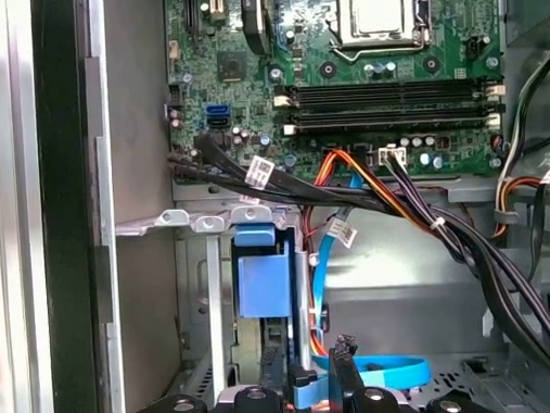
Q1. Compare the depth of the spot at (411, 67) and the spot at (73, 224); which is closer to the camera?
A1. the spot at (73, 224)

Q2. What's the range from the camera to the spot at (131, 112)?
A2. approx. 0.249m

Q3. Is the spot at (141, 57) further away from the camera than the spot at (175, 114)?
A3. nope

Q4. Could you estimate how far the spot at (376, 273) is from the camera?
A4. approx. 0.336m

Q5. How far into the scene is the spot at (267, 154), counting from the camera?
A5. approx. 0.317m

Q6. How far is the spot at (175, 114) located from the spot at (376, 273)?
A6. approx. 0.196m

Q7. I want to know how far the spot at (267, 154) is from the spot at (141, 57).
A7. approx. 0.108m

